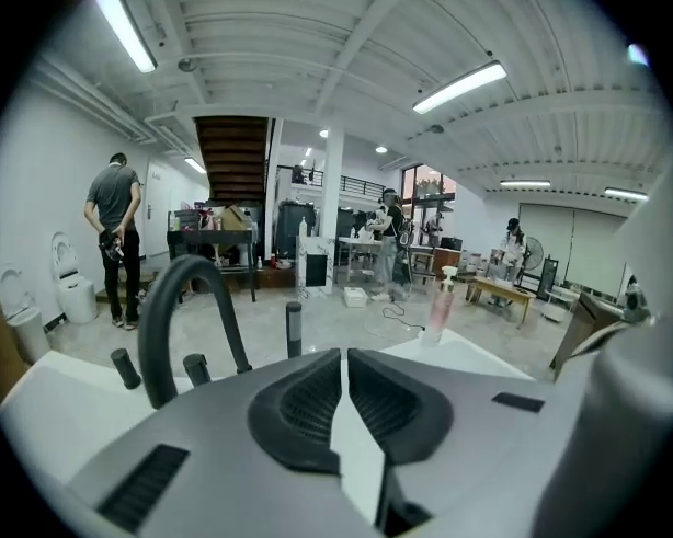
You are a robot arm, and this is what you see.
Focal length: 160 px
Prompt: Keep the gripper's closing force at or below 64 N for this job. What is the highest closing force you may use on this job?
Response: 64 N

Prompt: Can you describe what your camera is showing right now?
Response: A wide fisheye view over a dark gripper shows a white-walled workshop with toilets on the left, a wooden staircase, cluttered tables, a pump bottle on a white surface, and a few people standing around.

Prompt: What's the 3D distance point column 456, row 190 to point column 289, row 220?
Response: roughly 5.73 m

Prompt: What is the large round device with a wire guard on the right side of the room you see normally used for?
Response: Blowing air to cool people

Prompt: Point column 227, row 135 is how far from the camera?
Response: roughly 2.03 m

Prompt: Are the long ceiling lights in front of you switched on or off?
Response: The long ceiling lights are switched on.

